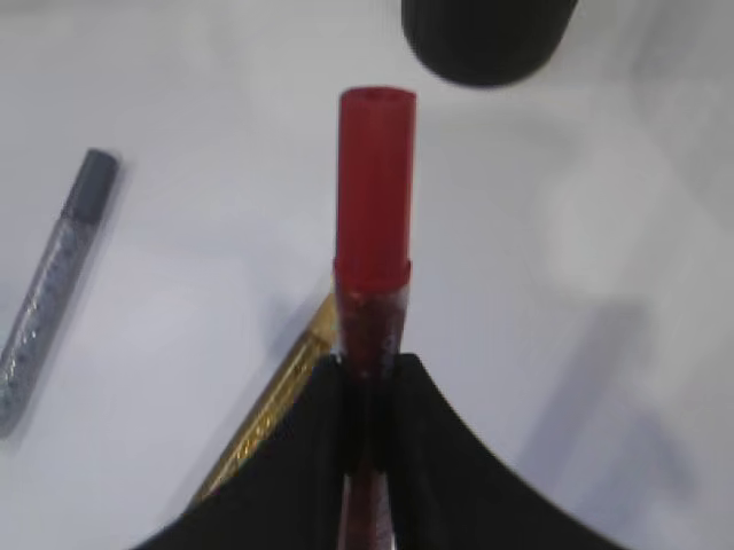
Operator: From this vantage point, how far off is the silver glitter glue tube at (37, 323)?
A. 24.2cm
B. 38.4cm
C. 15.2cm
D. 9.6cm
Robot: A.
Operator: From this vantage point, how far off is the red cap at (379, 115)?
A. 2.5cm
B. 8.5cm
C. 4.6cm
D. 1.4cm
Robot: B.
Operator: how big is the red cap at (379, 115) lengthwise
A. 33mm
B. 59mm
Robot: A.
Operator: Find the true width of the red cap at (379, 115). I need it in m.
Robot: 0.012m
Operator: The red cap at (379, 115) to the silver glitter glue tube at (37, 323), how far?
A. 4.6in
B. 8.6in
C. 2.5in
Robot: B.
